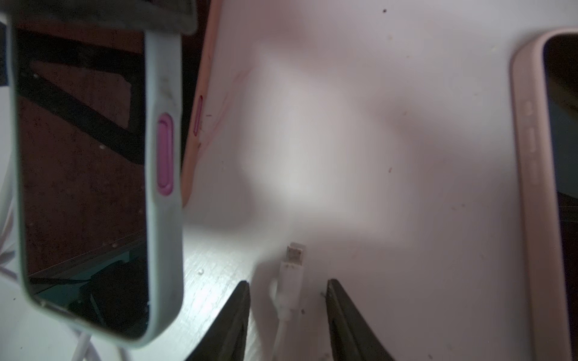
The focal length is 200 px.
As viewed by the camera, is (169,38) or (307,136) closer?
(169,38)

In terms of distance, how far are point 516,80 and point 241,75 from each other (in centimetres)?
13.3

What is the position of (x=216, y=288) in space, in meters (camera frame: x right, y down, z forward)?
(-0.034, 0.050, 0.099)

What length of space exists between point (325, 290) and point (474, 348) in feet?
0.217

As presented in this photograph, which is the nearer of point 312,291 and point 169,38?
point 169,38

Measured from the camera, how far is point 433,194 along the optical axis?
0.095 m

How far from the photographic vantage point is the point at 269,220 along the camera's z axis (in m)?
0.100

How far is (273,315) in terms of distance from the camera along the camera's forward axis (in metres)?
0.095

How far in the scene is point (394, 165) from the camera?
0.097 m

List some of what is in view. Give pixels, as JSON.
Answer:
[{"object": "charging cable", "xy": [291, 275]}]

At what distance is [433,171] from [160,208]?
111mm

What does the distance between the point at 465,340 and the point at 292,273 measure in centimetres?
7.9

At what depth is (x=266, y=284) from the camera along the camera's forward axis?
3.81 inches

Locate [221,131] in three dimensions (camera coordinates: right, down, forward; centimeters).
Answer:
(-3.3, -2.3, 10.6)

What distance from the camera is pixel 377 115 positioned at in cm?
10.0

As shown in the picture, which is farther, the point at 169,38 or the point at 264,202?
the point at 264,202

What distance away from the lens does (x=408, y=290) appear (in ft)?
0.301

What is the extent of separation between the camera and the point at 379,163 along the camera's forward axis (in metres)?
0.098
